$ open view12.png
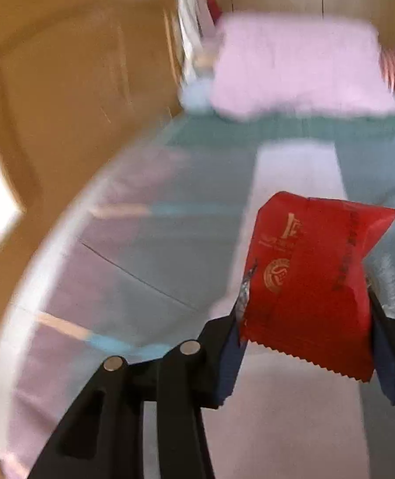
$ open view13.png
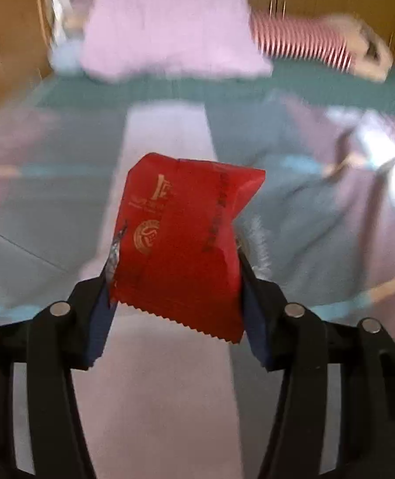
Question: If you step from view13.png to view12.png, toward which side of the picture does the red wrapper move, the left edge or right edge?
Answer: right edge

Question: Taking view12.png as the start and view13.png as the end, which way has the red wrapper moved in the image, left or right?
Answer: left

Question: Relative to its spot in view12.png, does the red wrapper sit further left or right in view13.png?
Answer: left

